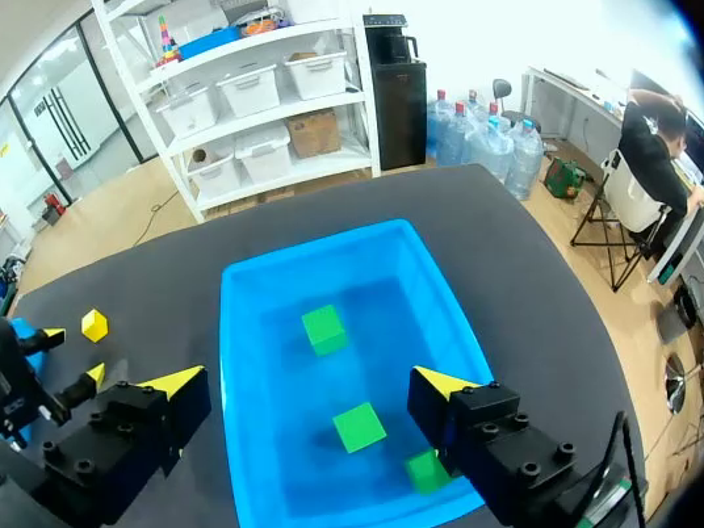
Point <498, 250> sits 11.8 in from the camera.
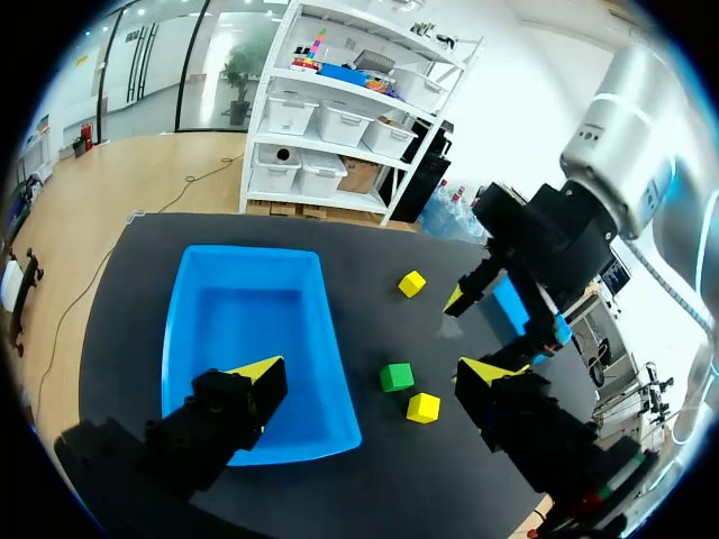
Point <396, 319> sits 14.5 in from the camera.
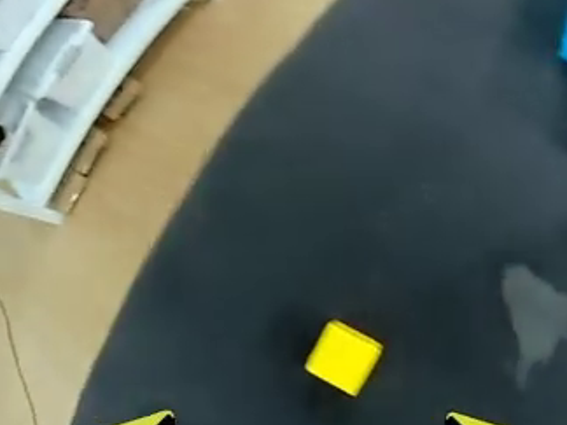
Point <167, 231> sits 10.6 in from the camera.
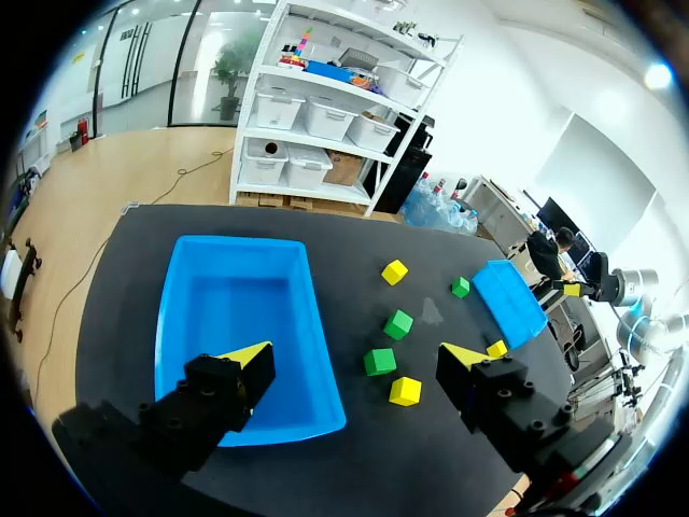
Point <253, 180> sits 54.4 in from the camera.
